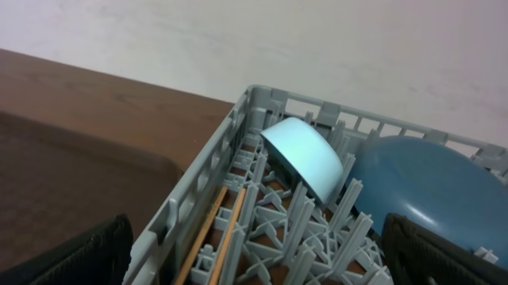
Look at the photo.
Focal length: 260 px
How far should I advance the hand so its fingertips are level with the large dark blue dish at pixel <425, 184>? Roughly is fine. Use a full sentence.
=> Depth-wise, along the approach, the large dark blue dish at pixel <425, 184> lies in front of the fingers by 17 cm.
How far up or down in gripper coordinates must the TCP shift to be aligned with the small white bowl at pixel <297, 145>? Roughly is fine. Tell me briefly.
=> Move 5 cm down.
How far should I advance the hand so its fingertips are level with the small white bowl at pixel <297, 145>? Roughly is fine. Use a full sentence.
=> Depth-wise, along the approach, the small white bowl at pixel <297, 145> lies in front of the fingers by 18 cm.
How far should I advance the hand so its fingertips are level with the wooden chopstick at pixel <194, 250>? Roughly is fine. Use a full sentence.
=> Depth-wise, along the approach, the wooden chopstick at pixel <194, 250> lies in front of the fingers by 11 cm.
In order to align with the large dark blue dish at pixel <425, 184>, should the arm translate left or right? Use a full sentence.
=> The large dark blue dish at pixel <425, 184> lies to the gripper's right.
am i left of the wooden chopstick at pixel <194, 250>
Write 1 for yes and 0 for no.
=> 0
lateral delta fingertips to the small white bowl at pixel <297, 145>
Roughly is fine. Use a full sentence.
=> Relative to the jaws, the side-to-side position of the small white bowl at pixel <297, 145> is 5 cm to the right.
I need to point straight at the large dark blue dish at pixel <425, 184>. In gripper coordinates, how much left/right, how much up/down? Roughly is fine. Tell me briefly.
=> You'd move 19 cm to the right and 9 cm down.
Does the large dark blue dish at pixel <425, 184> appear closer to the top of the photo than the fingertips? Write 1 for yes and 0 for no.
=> 1.
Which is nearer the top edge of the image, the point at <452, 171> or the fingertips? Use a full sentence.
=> The point at <452, 171> is nearer the top of the image than the fingertips.
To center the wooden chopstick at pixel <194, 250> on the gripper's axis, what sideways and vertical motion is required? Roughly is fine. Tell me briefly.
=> Move 6 cm to the left and 13 cm down.
